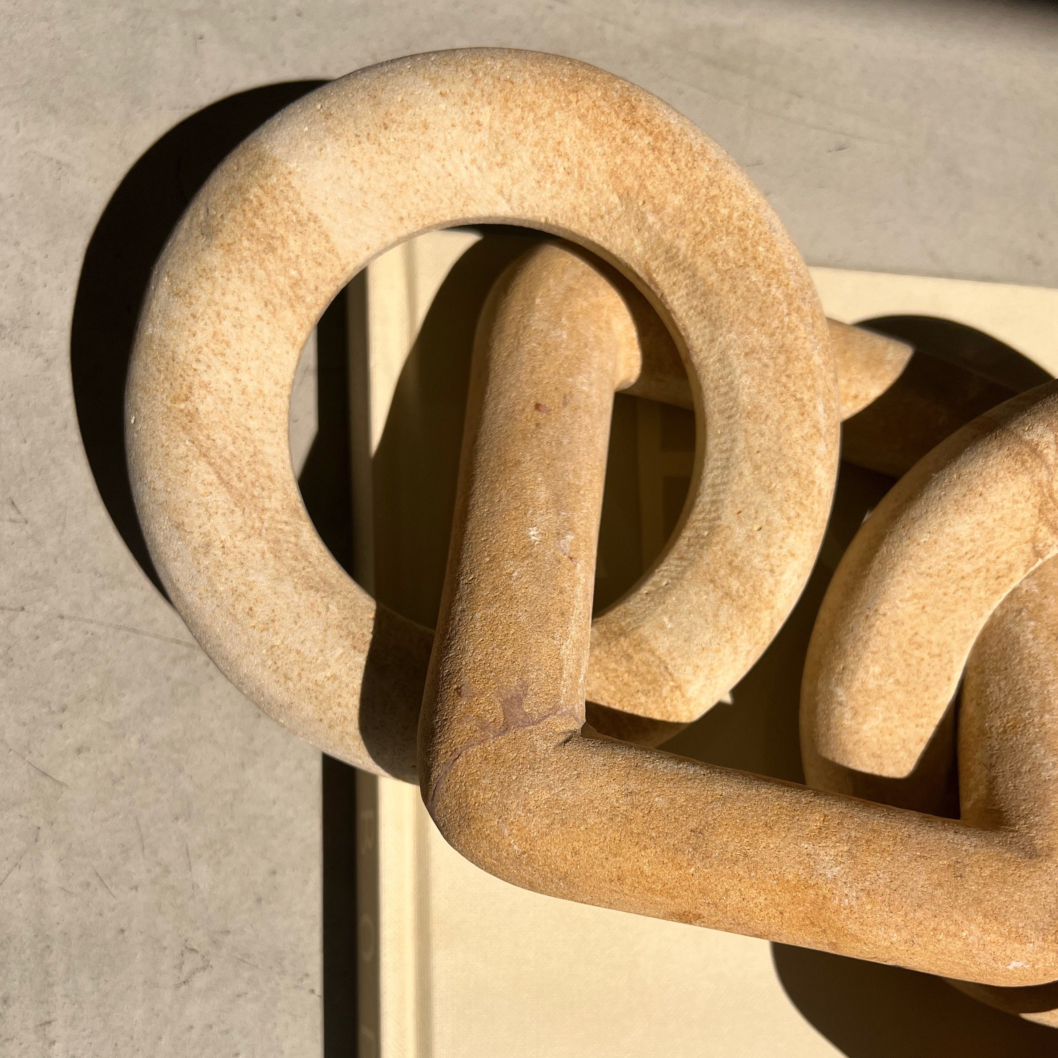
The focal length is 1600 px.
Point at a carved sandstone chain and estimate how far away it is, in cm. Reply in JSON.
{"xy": [380, 202], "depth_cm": 24.3}
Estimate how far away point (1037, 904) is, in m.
0.217
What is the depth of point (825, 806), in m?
0.217
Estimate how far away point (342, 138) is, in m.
0.241
